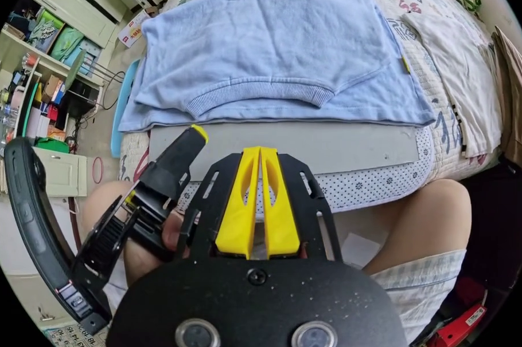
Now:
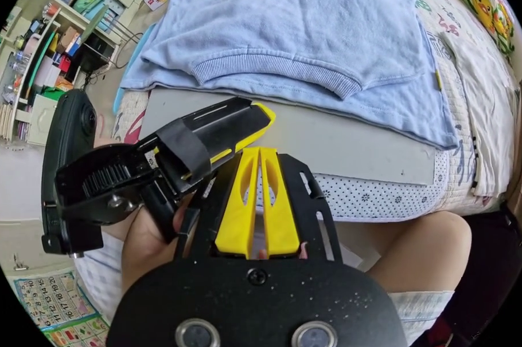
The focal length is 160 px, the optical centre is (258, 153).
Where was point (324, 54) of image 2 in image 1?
[296, 71]
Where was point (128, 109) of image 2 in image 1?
[131, 150]
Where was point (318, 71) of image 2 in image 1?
[293, 87]
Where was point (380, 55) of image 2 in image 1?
[346, 58]
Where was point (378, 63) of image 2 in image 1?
[346, 67]
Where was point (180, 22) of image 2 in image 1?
[164, 63]
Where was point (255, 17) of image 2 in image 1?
[231, 50]
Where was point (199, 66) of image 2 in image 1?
[191, 103]
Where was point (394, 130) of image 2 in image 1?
[371, 122]
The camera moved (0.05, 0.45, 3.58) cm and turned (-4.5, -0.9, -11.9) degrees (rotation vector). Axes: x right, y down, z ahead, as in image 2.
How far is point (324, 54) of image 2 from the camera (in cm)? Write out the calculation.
Match in image 1: (296, 71)
Lens distortion: too large to triangulate
Depth ~ 19.9 cm
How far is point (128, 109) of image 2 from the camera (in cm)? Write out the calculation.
Match in image 1: (131, 150)
Lens distortion: too large to triangulate
Depth ~ 29.5 cm
